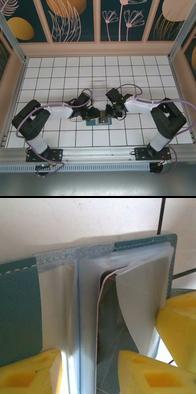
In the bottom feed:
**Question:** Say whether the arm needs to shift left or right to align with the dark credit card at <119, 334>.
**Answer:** right

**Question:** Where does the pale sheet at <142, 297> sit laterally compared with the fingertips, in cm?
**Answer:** 2.9 centimetres to the right

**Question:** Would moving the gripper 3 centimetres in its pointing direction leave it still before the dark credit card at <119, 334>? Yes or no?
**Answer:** no

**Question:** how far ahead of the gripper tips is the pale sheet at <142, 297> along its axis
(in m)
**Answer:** 0.025 metres

